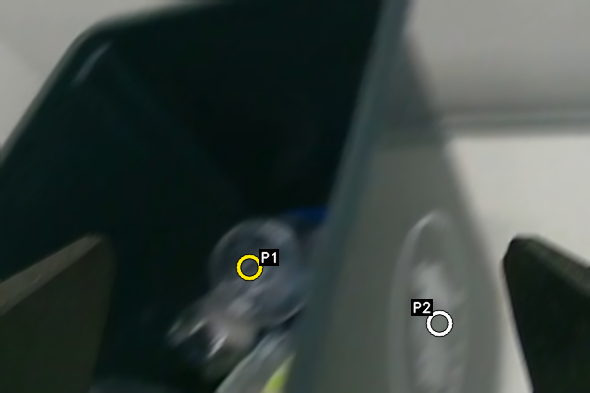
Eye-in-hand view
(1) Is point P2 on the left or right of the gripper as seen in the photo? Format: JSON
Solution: {"value": "right"}
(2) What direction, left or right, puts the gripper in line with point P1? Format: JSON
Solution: {"value": "left"}
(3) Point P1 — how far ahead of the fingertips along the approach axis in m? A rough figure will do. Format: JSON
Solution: {"value_m": 0.14}
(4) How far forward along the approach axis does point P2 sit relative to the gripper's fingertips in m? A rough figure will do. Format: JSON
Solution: {"value_m": 0.10}
